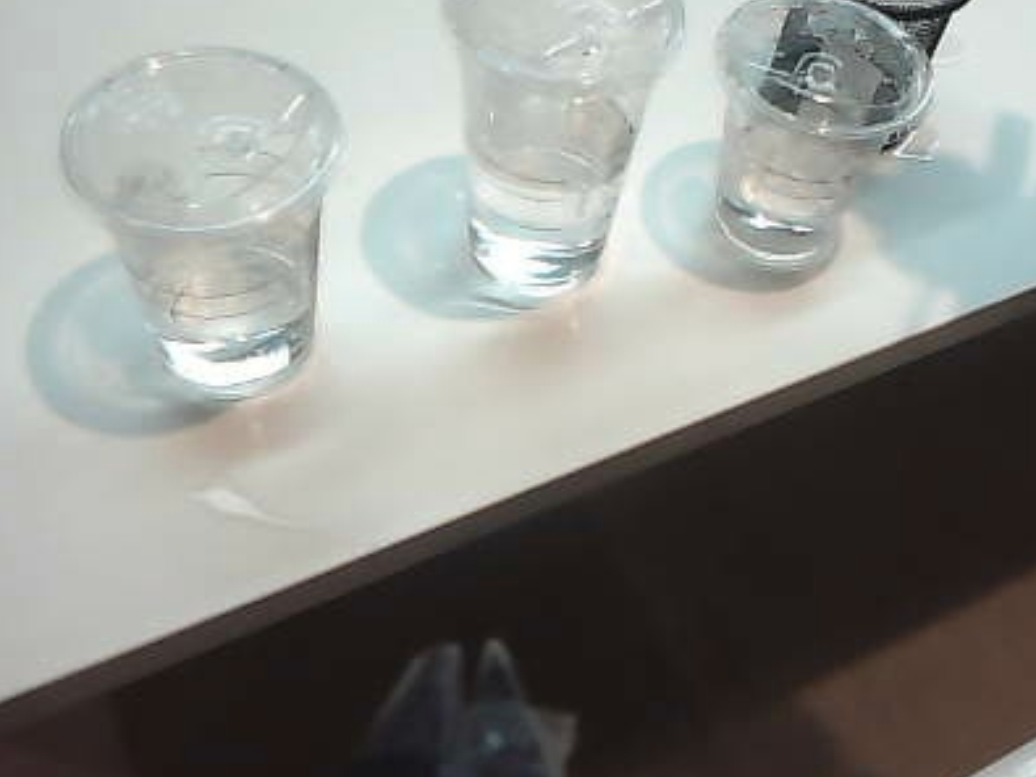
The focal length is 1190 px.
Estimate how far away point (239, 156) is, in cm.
42.8
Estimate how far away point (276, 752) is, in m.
1.06
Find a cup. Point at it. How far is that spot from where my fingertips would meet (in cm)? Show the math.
Where the fingertips would meet: at (467, 698), depth ~ 9.5 cm
Cup: at (203, 150), depth ~ 42.6 cm
Forward = object depth - fingertip depth = 42.6 - 9.5 = 33.1 cm
Right of the fingertips ~ -12.7 cm
Down from the fingertips ~ -6.3 cm
Total distance = sqrt(forward**2 + right**2 + down**2) = sqrt(33.1**2 + (-12.7)**2 + (-6.3)**2) = 36.0 cm
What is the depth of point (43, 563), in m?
0.44
